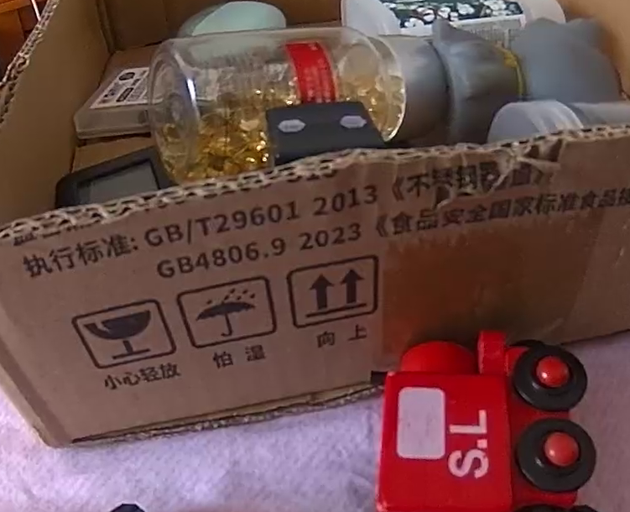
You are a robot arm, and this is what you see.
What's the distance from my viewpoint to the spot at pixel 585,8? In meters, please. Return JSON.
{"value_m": 0.281}
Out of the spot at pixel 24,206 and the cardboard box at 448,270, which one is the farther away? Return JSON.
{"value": "spot at pixel 24,206"}
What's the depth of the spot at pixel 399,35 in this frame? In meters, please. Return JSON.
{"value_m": 0.211}
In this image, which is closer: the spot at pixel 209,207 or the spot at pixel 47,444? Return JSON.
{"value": "spot at pixel 209,207"}
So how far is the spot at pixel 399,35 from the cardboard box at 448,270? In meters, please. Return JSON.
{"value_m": 0.108}
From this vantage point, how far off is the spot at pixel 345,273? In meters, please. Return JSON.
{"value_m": 0.136}
